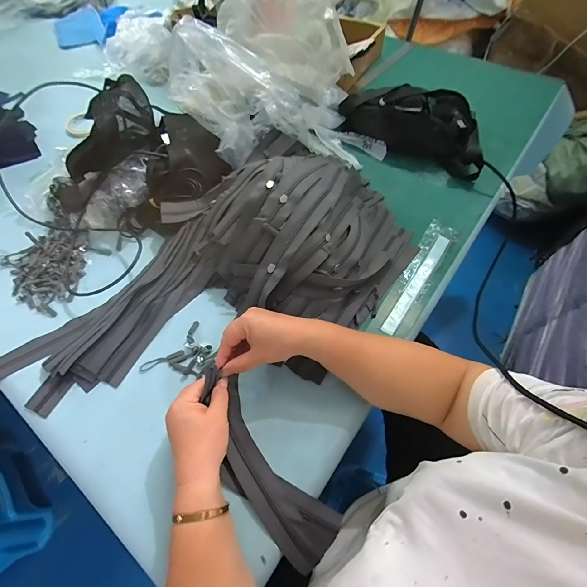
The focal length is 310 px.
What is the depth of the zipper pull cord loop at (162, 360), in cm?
46.4
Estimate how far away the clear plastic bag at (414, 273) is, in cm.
51.1
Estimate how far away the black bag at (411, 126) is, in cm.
65.1
